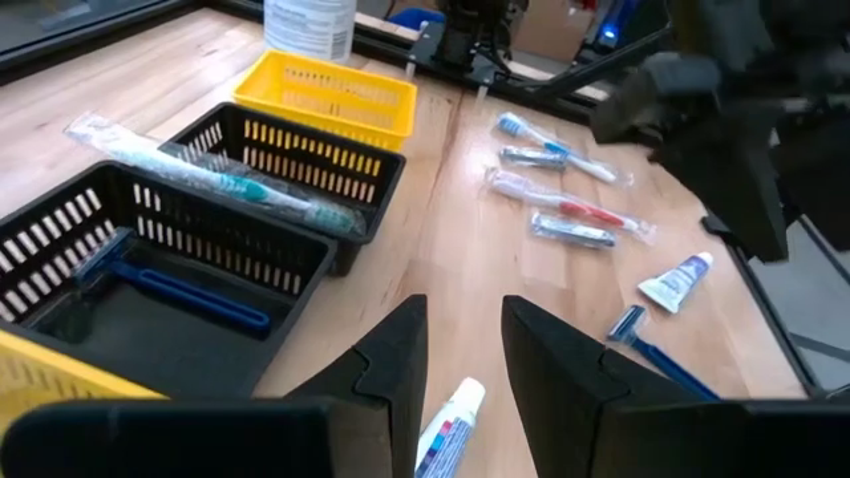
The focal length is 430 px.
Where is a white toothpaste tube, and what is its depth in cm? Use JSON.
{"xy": [444, 438], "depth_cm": 22.6}
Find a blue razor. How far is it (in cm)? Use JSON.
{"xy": [624, 332], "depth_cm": 32.8}
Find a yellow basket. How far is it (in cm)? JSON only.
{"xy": [355, 104], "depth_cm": 45.5}
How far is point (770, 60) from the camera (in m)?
0.205
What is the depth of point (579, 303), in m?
0.353
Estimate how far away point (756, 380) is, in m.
0.337
